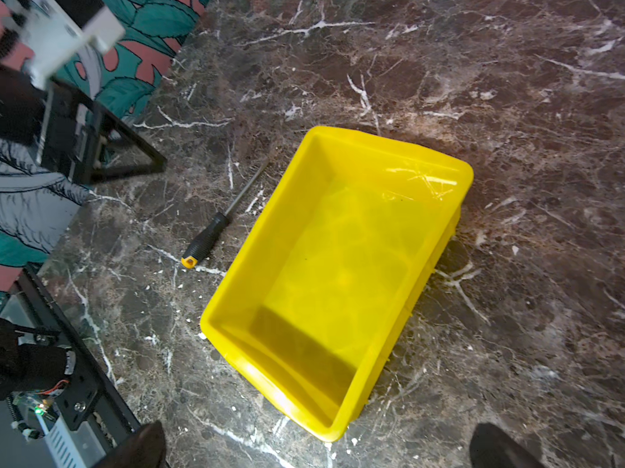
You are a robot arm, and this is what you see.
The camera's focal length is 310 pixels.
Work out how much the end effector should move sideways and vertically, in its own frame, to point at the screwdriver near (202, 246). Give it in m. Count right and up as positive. -0.15, -0.09
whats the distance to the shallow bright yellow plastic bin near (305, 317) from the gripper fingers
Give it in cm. 26
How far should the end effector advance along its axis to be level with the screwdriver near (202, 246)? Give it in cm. 34
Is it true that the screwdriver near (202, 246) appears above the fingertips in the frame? yes
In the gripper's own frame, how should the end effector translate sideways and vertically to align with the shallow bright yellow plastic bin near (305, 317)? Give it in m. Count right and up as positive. -0.01, -0.12
